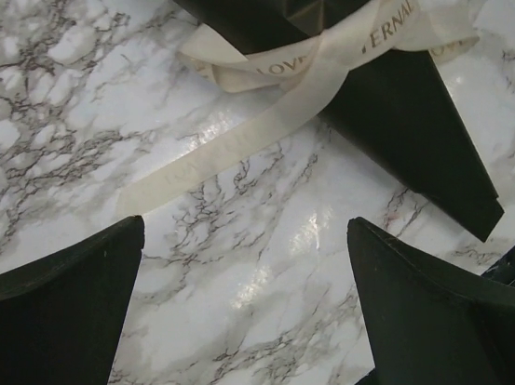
In the camera's image, would moving the marble at pixel [80, 102] straight to the left head it toward the cream ribbon at pixel [311, 68]?
(A) no
(B) yes
A
Suppose the image is mirrored top-to-bottom; is the wrapper at pixel [268, 0] then positioned lower in it than the cream ribbon at pixel [311, 68]?
(A) yes
(B) no
A
If someone slid the marble at pixel [80, 102] farther out on the gripper's same side, would it move left or right as seen by the camera?
(A) right
(B) left
B
With y growing downward, would a filter keeping objects whose y is greater than the y of the marble at pixel [80, 102] keep the wrapper at pixel [268, 0]?
(A) no
(B) yes
A
